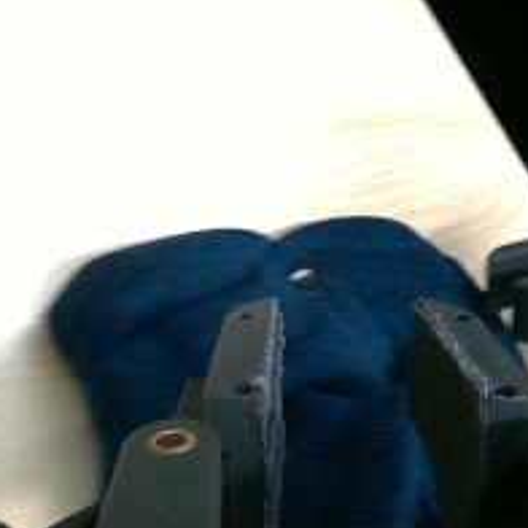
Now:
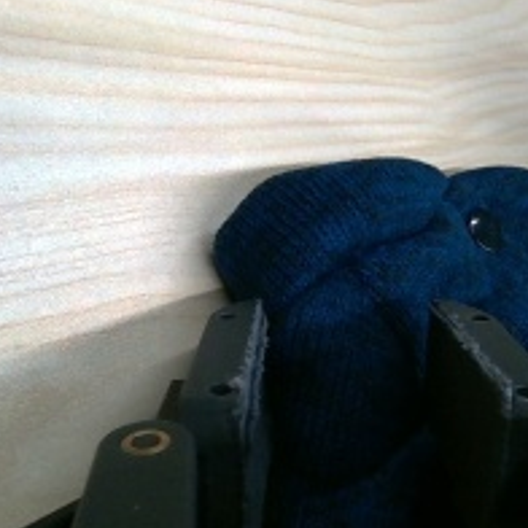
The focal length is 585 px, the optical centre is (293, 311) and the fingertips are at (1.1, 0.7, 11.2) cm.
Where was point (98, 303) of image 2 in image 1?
out of view
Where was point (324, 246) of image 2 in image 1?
[124, 314]
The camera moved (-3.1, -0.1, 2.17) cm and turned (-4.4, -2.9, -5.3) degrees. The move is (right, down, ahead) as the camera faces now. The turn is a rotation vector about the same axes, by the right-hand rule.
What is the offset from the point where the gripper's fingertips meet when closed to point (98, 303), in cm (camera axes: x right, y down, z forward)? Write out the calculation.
Same point in image 1: out of view, so can't triangulate
Estimated depth ≈ 10.0 cm
Right of the camera = (x − centre x) × depth ÷ focal length = (98 − 293) × 10.0 ÷ 585 = -3.3 cm
Down from the camera = (y − centre y) × depth ÷ focal length = (303 − 311) × 10.0 ÷ 585 = -0.1 cm
From the fingertips = (right, down, depth) − fingertips = (-3.3, -0.1, 10.0) − (1.1, 0.7, 11.2) = (-4.4, -0.8, -1.2) cm
Between the fingers? maybe
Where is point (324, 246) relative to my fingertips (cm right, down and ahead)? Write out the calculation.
Same point in image 1: (124, 314)
Lens distortion: small
Without the rotation = (124, 314) rotated by (4.4, 2.9, 5.3) degrees = (158, 255)
Disparity in x = 158 − 324 = -166 px
Pixels from centre = 158 − 293 = -135 px
Depth = (focal length × move right − pixels from centre × move ahead) ÷ disparity = (585 × (-3.1) − (-135) × 2.17) ÷ (-166) = (-1813.5 − (-292.95)) ÷ (-166) = -1520.55 ÷ (-166) = 9.2 cm
Right of the camera = (x − centre x) × depth ÷ focal length = (324 − 293) × 9.2 ÷ 585 = 0.5 cm
Down from the camera = (y − centre y) × depth ÷ focal length = (246 − 311) × 9.2 ÷ 585 = -1.0 cm
From the fingertips = (right, down, depth) − fingertips = (0.5, -1.0, 9.2) − (1.1, 0.7, 11.2) = (-0.6, -1.7, -2.0) cm
Between the fingers? no
